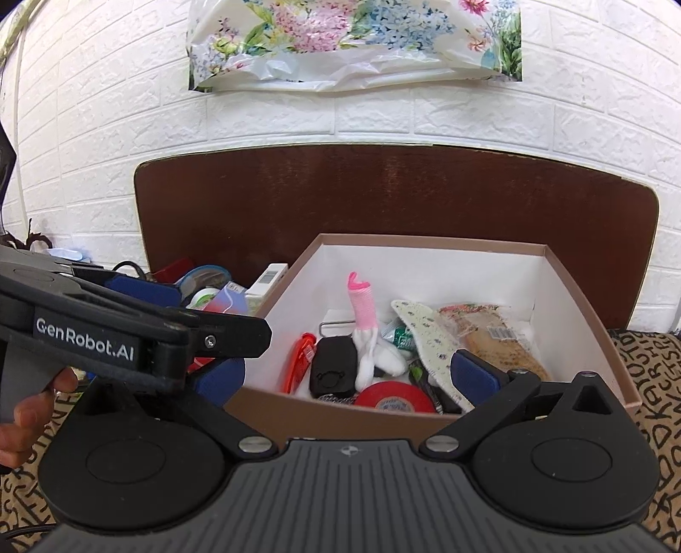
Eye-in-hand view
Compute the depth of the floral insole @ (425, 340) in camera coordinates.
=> Somewhere near 0.325 m.
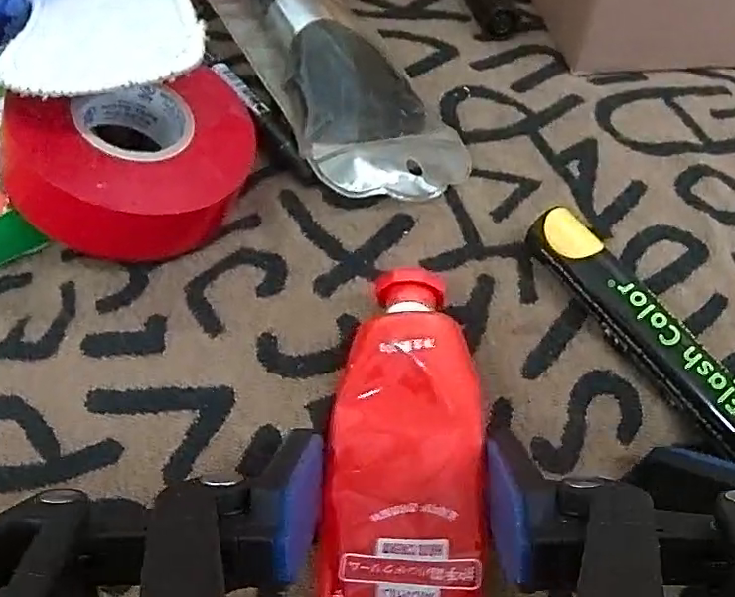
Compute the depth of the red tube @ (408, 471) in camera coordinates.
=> Somewhere near 0.139 m.
